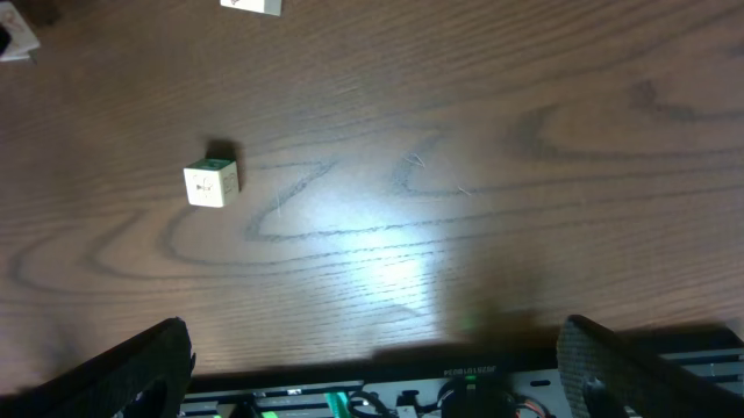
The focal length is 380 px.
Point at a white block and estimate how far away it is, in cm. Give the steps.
Pixel: (210, 174)
Opposite edges: (209, 160), (213, 207)
Span in pixels = √((213 − 209)² + (207 − 160)²) = 47 px
Real span ≈ 3.8 cm
Depth = focal length × real span ÷ span in pixels = 380 × 3.8 ÷ 47 = 30.7 cm
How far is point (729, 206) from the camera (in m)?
0.26
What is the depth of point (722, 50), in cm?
22.4
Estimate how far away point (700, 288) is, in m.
0.28
